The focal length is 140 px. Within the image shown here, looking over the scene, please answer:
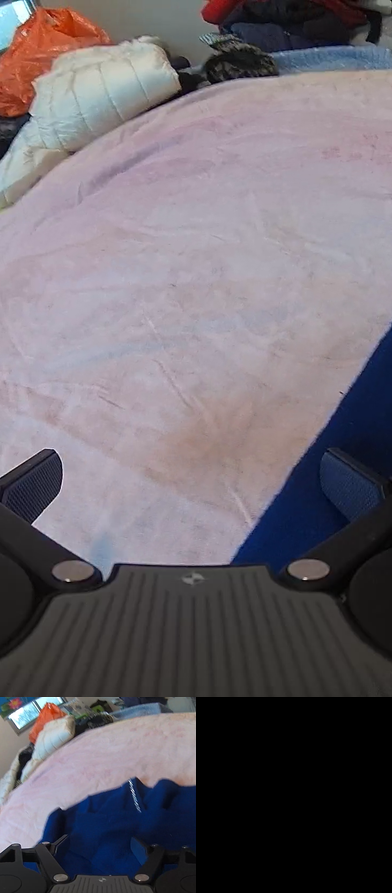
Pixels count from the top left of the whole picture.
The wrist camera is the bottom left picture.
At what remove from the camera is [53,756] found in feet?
2.356

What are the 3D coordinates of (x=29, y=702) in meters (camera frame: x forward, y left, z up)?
(1.698, 1.126, 1.554)

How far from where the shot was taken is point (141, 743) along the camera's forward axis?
37.7 centimetres

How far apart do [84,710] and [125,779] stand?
7.241ft

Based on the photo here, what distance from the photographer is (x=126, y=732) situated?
49.6 centimetres

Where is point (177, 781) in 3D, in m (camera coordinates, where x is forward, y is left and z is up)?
(0.220, -0.142, 0.027)

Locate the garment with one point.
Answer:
(140, 825)

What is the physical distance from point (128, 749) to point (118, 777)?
12.3cm

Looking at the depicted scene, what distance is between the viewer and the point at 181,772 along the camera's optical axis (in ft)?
0.750

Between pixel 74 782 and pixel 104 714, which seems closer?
pixel 74 782

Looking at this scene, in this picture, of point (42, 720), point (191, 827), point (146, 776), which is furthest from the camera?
point (42, 720)

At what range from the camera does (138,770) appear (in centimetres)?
29.3

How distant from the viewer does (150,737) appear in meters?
0.382

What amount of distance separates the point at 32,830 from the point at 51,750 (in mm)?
591

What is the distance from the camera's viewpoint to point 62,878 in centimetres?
5.3

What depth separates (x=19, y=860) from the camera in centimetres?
6.3

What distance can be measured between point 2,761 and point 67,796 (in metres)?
1.947

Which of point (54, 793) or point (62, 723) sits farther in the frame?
point (62, 723)
